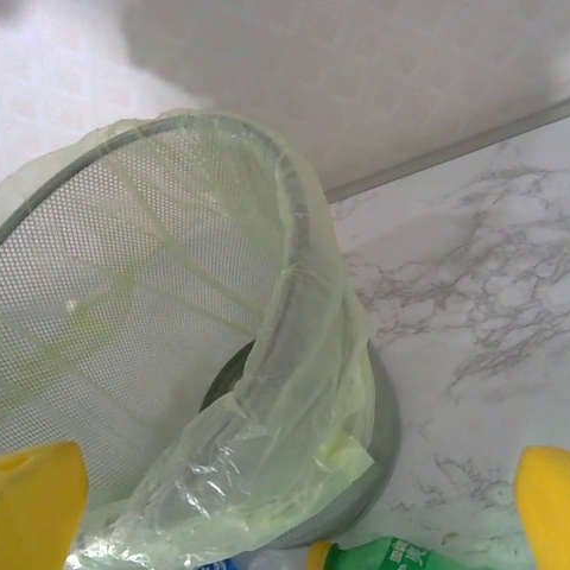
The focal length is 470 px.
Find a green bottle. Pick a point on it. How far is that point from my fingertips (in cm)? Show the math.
Where the fingertips would meet: at (300, 469), depth: about 9.3 cm
Green bottle: at (384, 552), depth: about 34.2 cm
Ahead = object depth - fingertip depth = 34.2 - 9.3 = 24.9 cm
Right of the fingertips: about 6.3 cm
Down from the fingertips: about 15.9 cm
Distance = sqrt(ahead^2 + right^2 + down^2) = sqrt(24.9^2 + 6.3^2 + 15.9^2) = 30.2 cm
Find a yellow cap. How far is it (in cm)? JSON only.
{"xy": [320, 549], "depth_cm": 36.3}
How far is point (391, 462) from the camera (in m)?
0.401
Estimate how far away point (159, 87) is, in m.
0.487
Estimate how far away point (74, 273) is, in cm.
36.7
